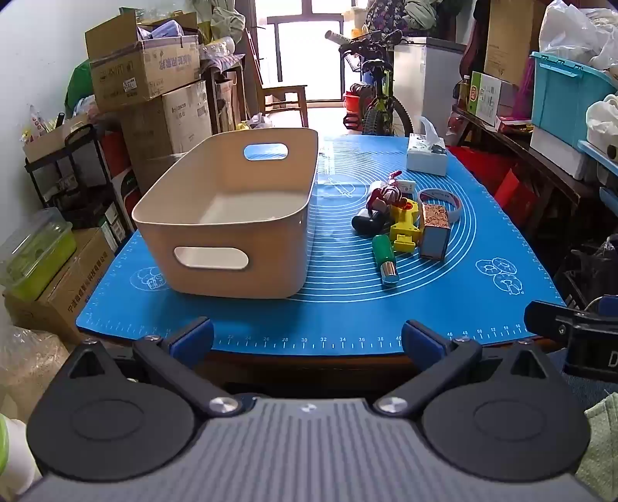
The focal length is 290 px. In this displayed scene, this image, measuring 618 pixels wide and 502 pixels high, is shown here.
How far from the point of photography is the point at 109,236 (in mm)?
1013

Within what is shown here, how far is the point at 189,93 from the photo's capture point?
1031 millimetres

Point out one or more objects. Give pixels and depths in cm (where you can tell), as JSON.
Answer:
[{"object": "blue mat", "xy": [347, 308], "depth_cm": 31.6}, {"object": "yellow block", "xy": [404, 228], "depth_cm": 39.1}, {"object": "tape roll", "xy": [441, 201]}, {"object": "stacked cartons", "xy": [147, 69], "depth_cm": 73.0}, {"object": "beige bin", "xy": [231, 216]}, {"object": "tissue box", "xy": [426, 154], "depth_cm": 55.2}]

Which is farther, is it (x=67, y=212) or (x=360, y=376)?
(x=67, y=212)

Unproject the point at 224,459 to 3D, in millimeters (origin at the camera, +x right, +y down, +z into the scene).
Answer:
(-16, 39, 42)

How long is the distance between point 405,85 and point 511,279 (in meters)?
1.79

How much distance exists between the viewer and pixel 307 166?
0.49 m

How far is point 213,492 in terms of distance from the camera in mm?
34

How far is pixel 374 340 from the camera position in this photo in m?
0.28

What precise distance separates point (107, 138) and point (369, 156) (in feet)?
3.42

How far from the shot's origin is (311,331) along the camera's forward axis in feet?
0.97

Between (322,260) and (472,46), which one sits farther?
(472,46)

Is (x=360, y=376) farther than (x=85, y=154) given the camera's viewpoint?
No

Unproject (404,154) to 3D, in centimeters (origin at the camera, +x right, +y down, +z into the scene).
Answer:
(23.7, -24.9, 67.0)

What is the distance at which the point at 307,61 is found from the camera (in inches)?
108.39

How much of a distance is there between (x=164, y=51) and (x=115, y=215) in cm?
71.8

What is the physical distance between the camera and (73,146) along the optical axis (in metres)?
0.72

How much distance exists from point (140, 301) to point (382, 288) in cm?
31.3
